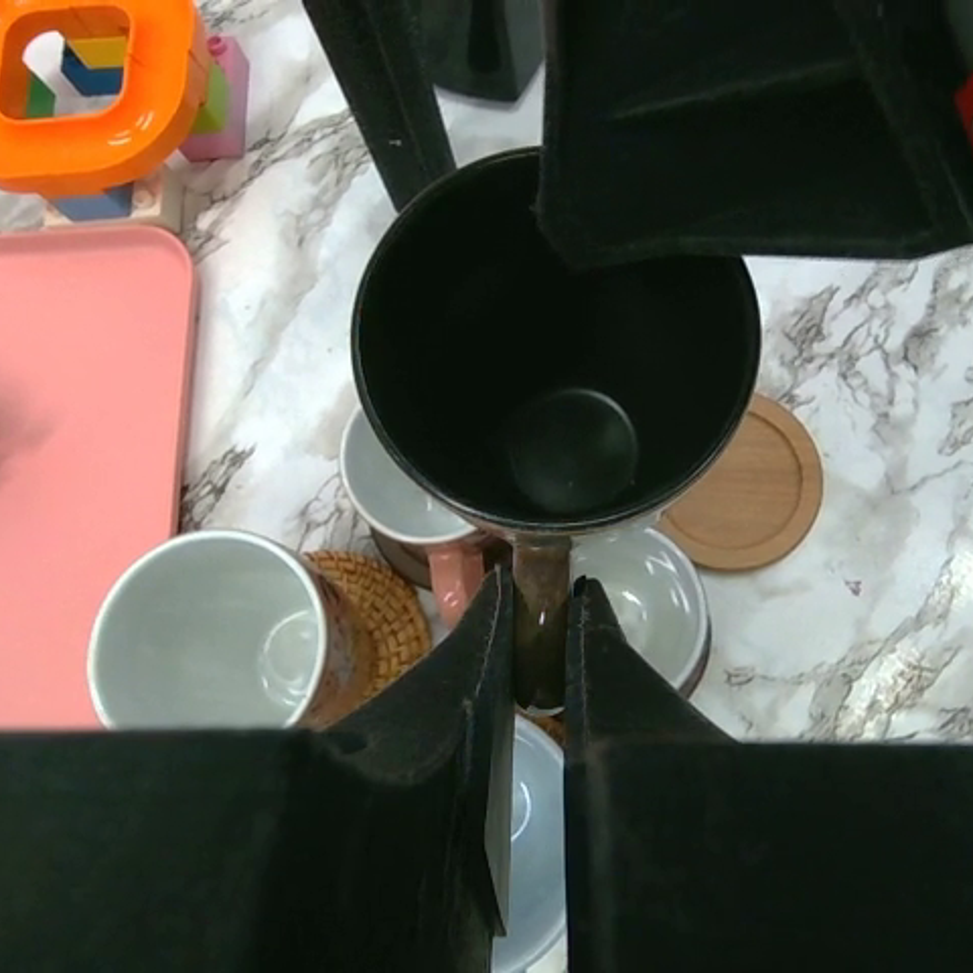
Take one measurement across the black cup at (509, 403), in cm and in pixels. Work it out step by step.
Actual size ≈ 6.1 cm
Endpoints: (358, 308), (666, 503)
Size in pixels = √((666 − 358)² + (503 − 308)²) = 365 px
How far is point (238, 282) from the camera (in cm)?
42.1
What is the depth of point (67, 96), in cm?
44.2
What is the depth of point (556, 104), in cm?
11.7
